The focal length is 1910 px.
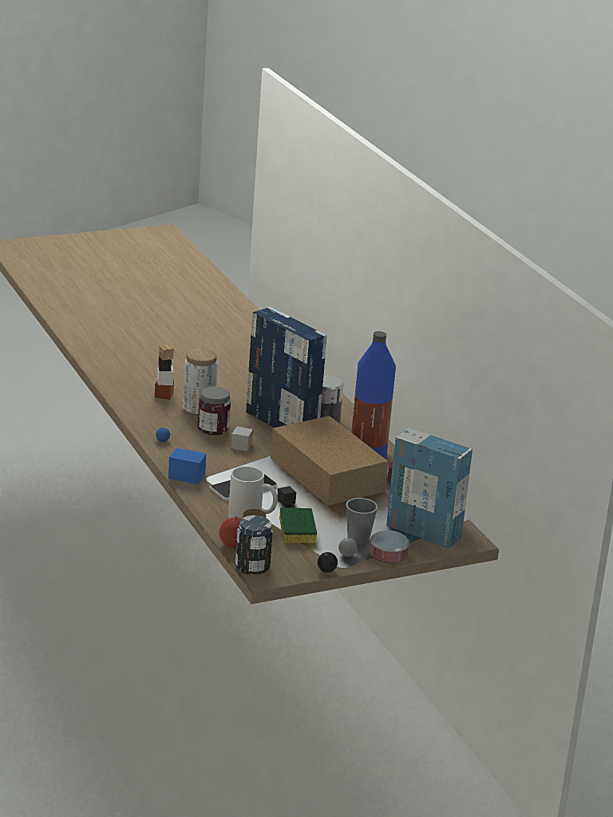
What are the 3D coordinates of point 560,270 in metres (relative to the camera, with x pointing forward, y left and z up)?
(7.145, -0.951, 0.515)

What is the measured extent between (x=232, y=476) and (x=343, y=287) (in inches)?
51.66

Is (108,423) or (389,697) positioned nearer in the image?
(389,697)

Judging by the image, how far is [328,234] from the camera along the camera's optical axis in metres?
5.36

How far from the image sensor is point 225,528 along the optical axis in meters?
4.03

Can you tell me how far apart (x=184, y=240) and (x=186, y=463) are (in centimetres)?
146.9

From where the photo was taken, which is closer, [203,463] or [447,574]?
[203,463]

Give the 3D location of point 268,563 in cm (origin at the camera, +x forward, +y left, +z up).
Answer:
(397.1, 7.9, -32.3)

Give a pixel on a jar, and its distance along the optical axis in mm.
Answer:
(254, 545), 3928 mm

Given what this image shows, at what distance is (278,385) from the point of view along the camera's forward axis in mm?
4518

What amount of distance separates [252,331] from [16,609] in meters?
1.33

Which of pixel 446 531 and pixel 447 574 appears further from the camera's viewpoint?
pixel 447 574

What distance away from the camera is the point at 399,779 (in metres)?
4.82

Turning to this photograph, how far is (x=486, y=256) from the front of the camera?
4.56 meters

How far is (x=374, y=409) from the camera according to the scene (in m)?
4.38

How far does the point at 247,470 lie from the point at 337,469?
0.691ft

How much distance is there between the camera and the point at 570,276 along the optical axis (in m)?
7.12

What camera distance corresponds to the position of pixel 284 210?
18.425 ft
